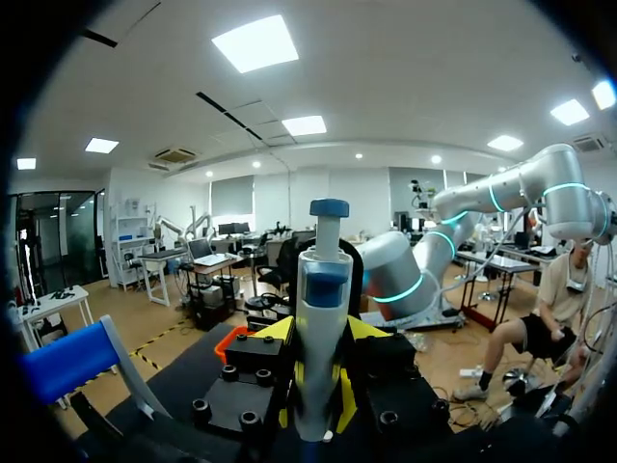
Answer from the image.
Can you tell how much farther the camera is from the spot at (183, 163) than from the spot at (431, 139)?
0.8m.

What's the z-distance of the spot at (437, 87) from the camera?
1.5m.

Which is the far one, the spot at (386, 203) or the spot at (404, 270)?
The spot at (386, 203).

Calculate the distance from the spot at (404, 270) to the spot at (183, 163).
5.0m.

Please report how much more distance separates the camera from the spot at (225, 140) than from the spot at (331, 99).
0.9m.

